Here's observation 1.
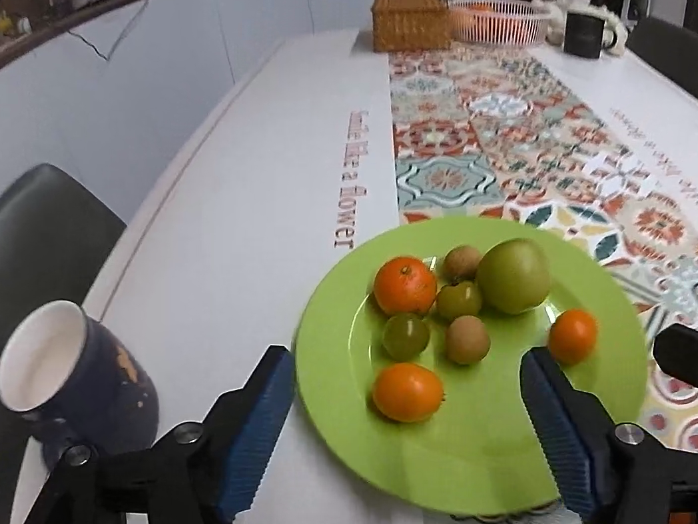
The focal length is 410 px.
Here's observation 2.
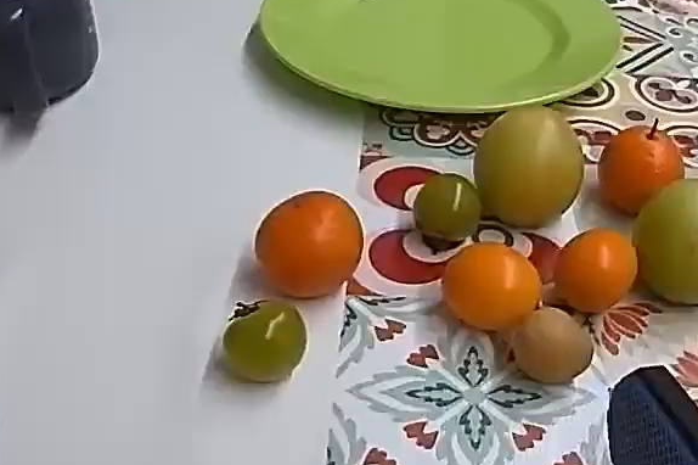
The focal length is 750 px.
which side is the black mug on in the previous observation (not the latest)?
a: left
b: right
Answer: b
